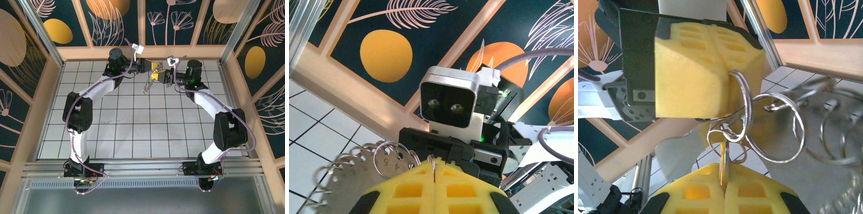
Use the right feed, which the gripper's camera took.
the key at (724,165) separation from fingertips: 0.014 metres
